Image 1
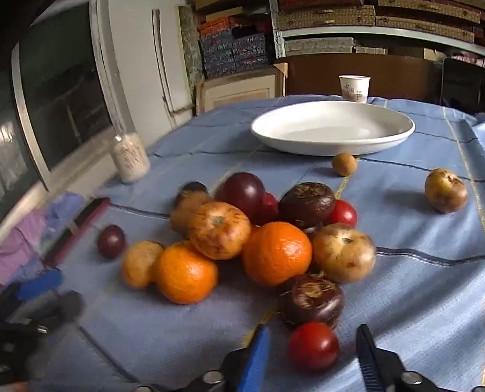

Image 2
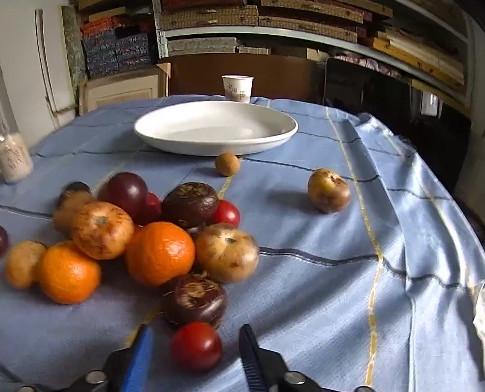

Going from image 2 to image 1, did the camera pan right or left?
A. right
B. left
B
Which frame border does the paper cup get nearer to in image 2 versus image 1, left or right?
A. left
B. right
A
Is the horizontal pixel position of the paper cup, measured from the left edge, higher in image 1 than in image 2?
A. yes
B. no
A
